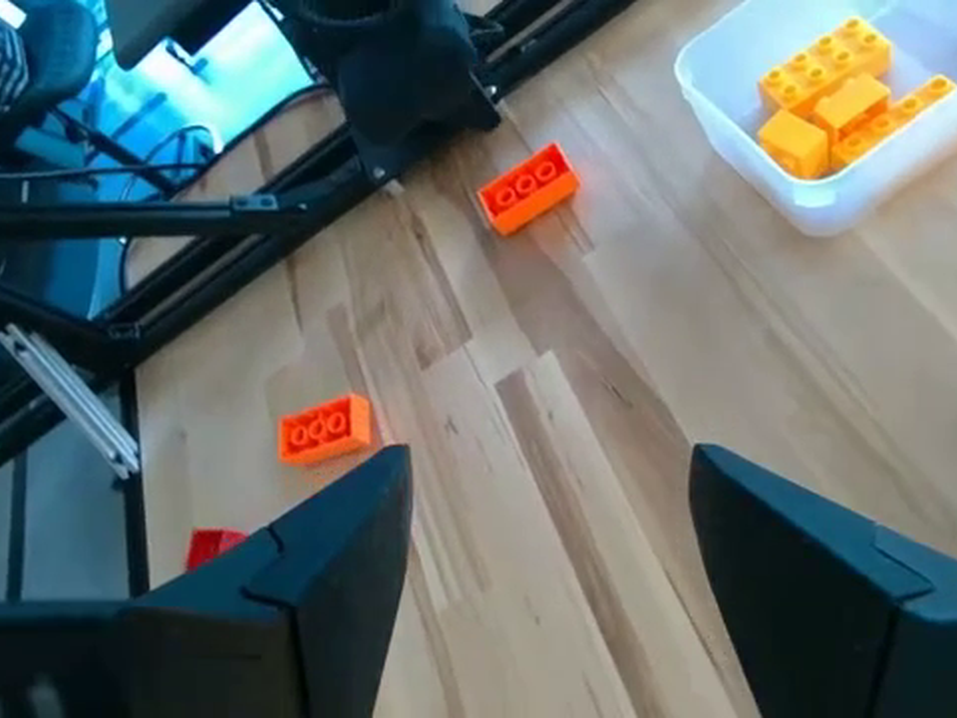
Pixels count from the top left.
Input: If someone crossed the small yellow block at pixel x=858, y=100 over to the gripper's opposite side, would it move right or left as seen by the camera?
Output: left
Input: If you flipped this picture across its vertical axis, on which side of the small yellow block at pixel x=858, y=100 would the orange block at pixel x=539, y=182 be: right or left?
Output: right
